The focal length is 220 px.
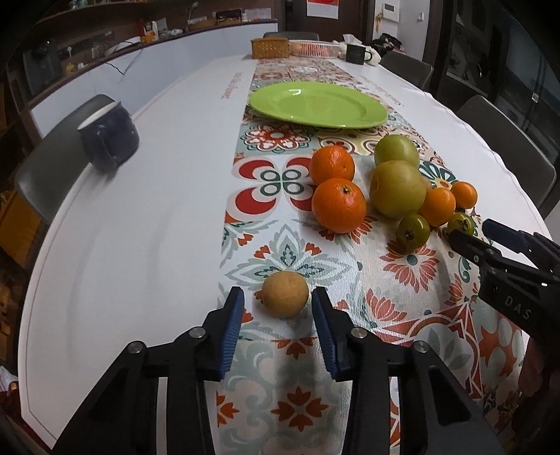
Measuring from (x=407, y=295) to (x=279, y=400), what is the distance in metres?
0.111

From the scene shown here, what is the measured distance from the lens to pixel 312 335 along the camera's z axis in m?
0.121

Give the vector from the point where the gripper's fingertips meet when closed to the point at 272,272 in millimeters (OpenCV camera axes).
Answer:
(-3, -11, 16)

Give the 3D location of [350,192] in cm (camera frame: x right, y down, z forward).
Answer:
(5.1, -3.2, 14.1)

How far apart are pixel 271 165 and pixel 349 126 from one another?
0.362 ft

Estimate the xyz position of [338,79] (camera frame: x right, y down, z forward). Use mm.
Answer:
(162, -418, 439)

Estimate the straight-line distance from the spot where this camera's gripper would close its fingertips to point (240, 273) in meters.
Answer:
0.032

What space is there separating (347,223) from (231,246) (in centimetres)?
8.5

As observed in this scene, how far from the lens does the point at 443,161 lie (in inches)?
9.04

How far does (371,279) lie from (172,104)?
0.502 metres

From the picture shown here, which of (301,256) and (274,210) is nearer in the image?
(301,256)

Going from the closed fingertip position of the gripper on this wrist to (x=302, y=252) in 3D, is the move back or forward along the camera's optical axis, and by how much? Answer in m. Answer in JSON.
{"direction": "forward", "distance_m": 0.024}

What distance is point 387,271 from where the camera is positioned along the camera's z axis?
0.142m

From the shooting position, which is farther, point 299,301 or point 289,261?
point 289,261

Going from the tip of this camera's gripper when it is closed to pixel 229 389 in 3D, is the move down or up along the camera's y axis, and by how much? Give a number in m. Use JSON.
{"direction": "down", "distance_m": 0.055}

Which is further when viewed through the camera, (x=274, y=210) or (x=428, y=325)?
(x=274, y=210)

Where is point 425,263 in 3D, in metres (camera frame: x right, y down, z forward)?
(0.119, 0.020, 0.144)

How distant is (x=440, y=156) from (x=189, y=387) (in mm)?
368

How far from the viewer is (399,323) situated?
0.120 metres

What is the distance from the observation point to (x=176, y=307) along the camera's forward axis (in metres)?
0.132

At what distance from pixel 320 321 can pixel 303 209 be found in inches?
4.01

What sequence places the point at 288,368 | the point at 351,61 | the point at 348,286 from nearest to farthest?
the point at 288,368
the point at 348,286
the point at 351,61

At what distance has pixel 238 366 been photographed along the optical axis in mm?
110

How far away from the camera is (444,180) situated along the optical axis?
0.203m

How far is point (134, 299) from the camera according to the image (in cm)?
13.4

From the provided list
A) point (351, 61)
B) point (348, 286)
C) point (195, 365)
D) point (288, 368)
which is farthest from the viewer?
point (351, 61)

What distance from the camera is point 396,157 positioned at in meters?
0.163
